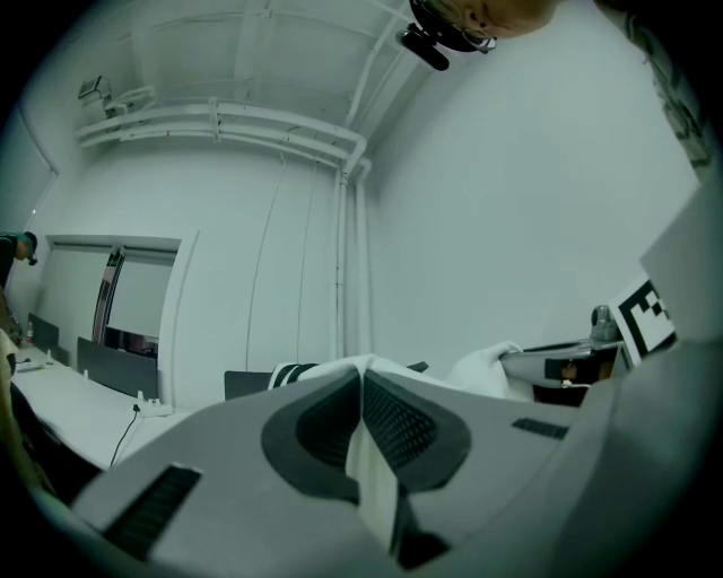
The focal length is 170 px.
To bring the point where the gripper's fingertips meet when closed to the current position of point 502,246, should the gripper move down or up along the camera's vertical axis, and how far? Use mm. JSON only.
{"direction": "up", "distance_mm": 246}

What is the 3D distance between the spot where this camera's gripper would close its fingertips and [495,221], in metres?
0.906

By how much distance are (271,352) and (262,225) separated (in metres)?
0.867

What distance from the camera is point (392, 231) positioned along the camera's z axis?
139.7cm

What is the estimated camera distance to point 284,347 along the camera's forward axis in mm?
949

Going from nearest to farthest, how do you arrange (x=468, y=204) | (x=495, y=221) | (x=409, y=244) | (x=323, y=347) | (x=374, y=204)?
(x=495, y=221) → (x=468, y=204) → (x=323, y=347) → (x=409, y=244) → (x=374, y=204)

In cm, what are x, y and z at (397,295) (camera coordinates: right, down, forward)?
(26.1, 4.4, 128.1)

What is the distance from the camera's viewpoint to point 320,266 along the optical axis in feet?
3.881

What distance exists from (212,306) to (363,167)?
1662mm

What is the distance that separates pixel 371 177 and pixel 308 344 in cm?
181.4

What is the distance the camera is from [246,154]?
112.4cm

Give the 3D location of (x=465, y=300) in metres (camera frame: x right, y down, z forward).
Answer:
(0.522, 0.058, 0.787)

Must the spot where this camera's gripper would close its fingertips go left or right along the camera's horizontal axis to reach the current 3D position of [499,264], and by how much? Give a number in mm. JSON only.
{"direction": "right", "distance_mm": 605}

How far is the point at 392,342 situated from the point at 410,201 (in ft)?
3.636

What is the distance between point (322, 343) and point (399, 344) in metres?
0.548

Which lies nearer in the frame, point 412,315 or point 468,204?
point 468,204

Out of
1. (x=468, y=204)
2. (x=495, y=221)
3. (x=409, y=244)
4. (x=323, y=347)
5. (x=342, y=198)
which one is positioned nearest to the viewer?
(x=495, y=221)

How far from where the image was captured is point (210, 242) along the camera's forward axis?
0.882 meters

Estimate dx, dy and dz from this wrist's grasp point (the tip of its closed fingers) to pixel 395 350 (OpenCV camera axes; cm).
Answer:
(24.0, 40.5, 111.3)

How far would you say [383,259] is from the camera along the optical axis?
1453 mm

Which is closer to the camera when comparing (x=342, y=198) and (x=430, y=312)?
(x=430, y=312)

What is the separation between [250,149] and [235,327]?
1590 mm

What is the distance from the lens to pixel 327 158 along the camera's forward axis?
4.509 feet

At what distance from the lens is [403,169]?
130.1 cm

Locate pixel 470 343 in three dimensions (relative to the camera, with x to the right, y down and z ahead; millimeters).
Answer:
(525, 266, 731)

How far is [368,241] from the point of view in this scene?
144.1 cm

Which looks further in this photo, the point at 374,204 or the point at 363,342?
the point at 374,204
